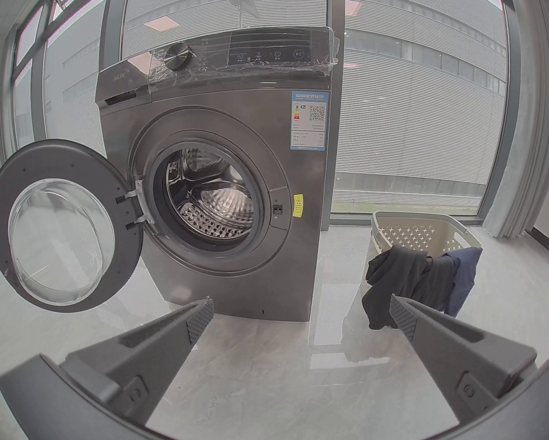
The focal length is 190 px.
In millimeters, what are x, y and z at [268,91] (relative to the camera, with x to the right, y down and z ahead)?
(-16, -232, 302)

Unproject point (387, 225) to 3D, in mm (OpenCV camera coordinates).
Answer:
(437, 28, 662)

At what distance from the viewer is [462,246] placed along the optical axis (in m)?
0.505

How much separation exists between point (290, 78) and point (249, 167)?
0.194m

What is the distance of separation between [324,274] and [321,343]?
1.120ft

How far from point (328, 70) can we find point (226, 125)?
0.725ft

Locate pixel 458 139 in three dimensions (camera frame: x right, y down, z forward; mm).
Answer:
(1282, -554, 884)

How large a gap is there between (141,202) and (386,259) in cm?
70.6

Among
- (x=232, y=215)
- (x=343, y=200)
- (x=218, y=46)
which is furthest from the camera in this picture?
(x=343, y=200)

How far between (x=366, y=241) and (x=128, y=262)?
113.2cm

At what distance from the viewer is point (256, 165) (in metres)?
0.389

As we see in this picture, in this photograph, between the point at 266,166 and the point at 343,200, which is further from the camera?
the point at 343,200

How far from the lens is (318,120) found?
1.039 feet

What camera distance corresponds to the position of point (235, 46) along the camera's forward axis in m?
0.264

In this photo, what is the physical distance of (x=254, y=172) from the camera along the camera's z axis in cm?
40.0

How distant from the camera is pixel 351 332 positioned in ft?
1.958

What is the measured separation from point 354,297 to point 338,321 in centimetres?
13.8

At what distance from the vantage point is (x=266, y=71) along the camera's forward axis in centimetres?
27.9

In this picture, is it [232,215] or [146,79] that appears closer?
[146,79]

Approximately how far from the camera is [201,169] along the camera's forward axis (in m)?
0.729

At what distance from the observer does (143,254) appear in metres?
0.591

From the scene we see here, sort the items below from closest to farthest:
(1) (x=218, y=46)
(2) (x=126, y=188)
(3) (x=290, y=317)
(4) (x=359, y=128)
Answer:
1. (1) (x=218, y=46)
2. (2) (x=126, y=188)
3. (3) (x=290, y=317)
4. (4) (x=359, y=128)
